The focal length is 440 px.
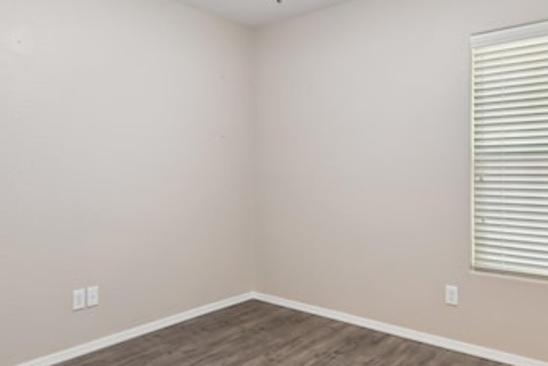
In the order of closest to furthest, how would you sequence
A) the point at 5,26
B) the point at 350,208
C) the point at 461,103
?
the point at 5,26 < the point at 461,103 < the point at 350,208

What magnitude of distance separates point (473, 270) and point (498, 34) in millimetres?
1553

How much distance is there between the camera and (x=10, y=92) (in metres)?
2.58

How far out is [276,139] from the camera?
4.12 meters

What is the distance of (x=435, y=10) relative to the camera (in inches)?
124

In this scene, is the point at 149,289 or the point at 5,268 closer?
the point at 5,268

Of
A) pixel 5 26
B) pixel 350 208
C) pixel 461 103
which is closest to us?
pixel 5 26

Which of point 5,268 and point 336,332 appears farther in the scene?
point 336,332

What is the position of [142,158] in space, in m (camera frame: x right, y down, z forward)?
(-1.01, -0.19, 3.34)

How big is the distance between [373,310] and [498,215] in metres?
1.19

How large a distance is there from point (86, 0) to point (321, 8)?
1.88 metres

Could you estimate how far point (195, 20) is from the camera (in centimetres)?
371

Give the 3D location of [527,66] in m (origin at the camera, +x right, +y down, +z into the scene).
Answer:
(1.58, -0.73, 2.83)

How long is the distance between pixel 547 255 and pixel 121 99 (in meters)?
3.01

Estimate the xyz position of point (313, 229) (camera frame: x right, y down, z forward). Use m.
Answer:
(0.34, 0.40, 3.90)

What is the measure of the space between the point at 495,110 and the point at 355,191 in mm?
1165

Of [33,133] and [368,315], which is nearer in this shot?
[33,133]

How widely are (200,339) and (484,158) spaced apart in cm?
236

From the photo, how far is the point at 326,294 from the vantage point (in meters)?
3.83

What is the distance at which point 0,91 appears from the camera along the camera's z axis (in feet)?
8.33

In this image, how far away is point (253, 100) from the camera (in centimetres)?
427

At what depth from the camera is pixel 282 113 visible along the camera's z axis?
406 centimetres

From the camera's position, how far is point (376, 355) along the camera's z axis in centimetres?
305
